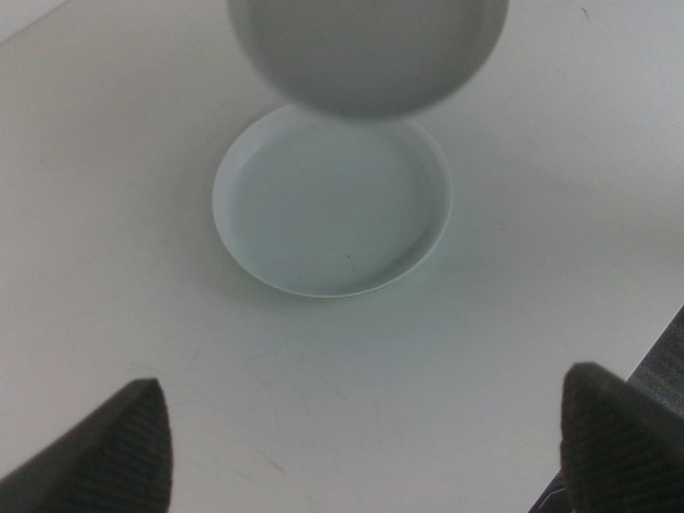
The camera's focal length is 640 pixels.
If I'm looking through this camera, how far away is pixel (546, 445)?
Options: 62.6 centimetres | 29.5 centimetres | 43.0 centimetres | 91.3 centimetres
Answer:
43.0 centimetres
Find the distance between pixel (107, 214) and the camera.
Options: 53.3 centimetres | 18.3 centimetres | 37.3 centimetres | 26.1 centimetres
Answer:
53.3 centimetres
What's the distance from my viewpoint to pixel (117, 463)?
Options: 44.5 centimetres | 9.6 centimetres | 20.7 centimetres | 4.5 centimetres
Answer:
9.6 centimetres
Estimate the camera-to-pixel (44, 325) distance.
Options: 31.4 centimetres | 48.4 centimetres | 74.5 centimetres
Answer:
48.4 centimetres
